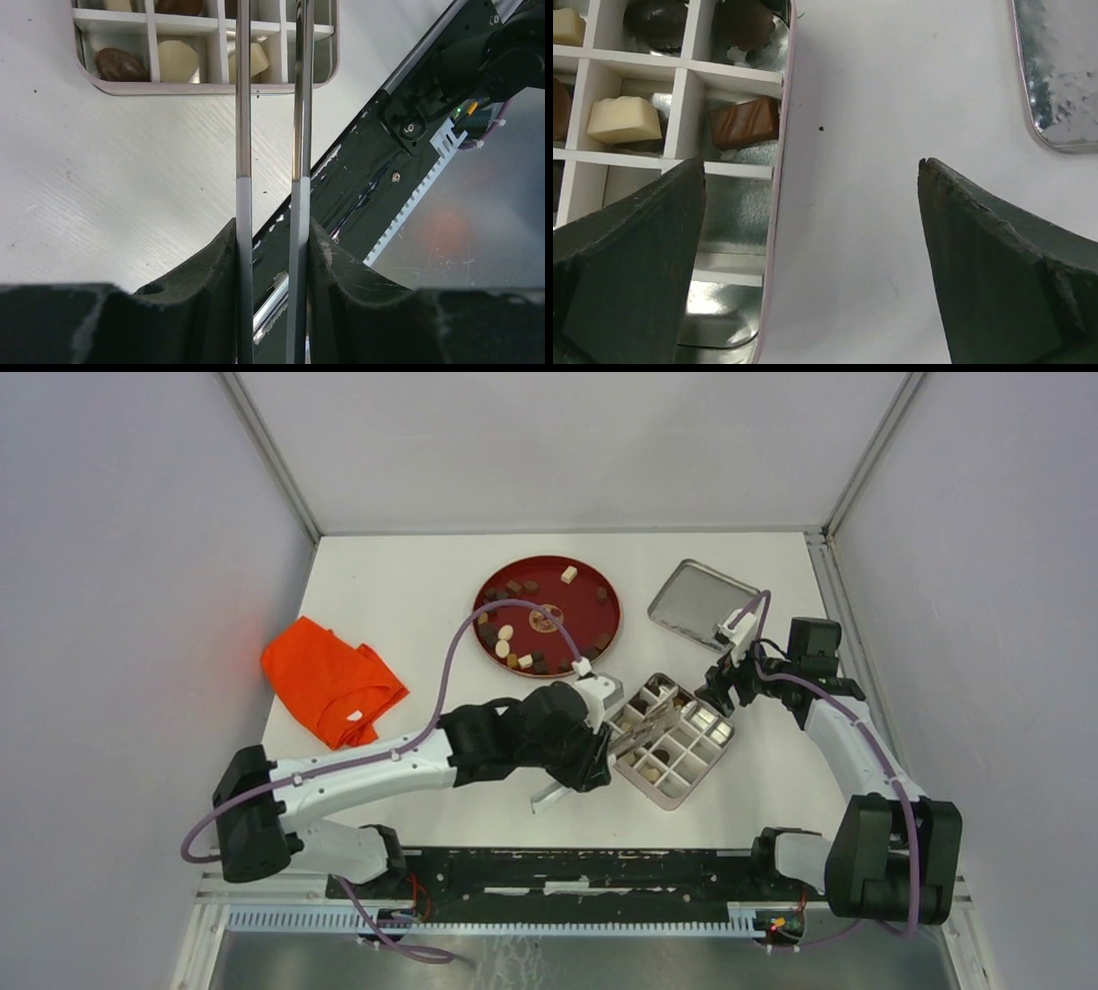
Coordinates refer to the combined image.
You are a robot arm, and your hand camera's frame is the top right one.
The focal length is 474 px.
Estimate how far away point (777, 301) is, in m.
0.249
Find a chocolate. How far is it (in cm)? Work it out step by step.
Location: (624, 120)
Endpoints: (588, 123), (657, 116)
Span in the image = √((657 − 588)² + (123 − 116)²) = 69 px
Real span ≈ 3.0 cm
Depth = focal length × real span / span in the image = 474 × 3.0 / 69 = 20.6 cm
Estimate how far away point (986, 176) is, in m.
0.264
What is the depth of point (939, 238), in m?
0.124
